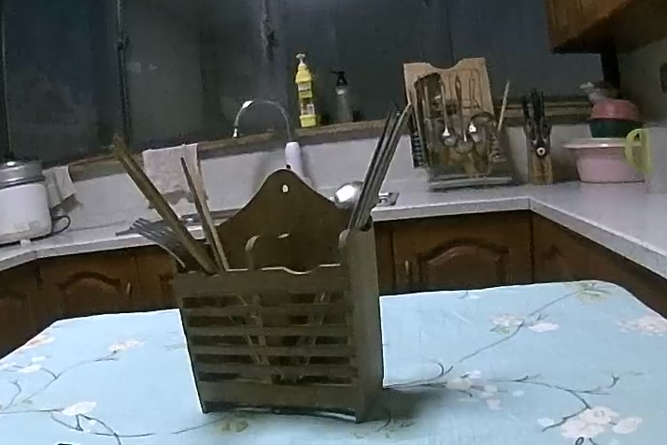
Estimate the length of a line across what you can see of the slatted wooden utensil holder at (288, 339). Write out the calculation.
Physical size ≈ 18.8 cm
Edge pixels: (270, 176), (282, 410)
Apparent size = √((282 − 270)² + (410 − 176)²) = 234 px
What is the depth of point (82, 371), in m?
0.574
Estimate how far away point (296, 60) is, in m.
2.063
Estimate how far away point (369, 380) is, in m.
0.427
